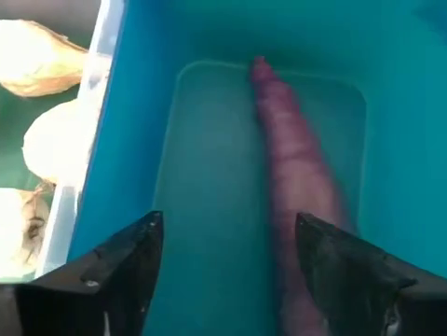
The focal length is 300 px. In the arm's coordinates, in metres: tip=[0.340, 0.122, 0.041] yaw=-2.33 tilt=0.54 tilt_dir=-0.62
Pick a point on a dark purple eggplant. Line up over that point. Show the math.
Dark purple eggplant: at (290, 177)
Spot straight below the gripper: (232, 225)
Gap right in the image ~ 0.026 m
Gap up in the image ~ 0.021 m
Image right, in the arm's axes = (cos(yaw), sin(yaw)) = (cos(-2.33), sin(-2.33)) = (-0.688, -0.725)
Image up, in the arm's axes = (-sin(yaw), cos(yaw)) = (0.725, -0.688)
Move = gap right * image right + gap up * image up = 0.026 * (-0.688, -0.725) + 0.021 * (0.725, -0.688) = (-0.003, -0.033) m
Goal = tip + move = (0.340, 0.122) + (-0.003, -0.033) = (0.337, 0.089) m
Distance to move = sqrt((-0.003)**2 + (-0.033)**2) = 0.033 m
Lined up to begin with (within 0.02 m)? 0.033 >= 0.02, so no
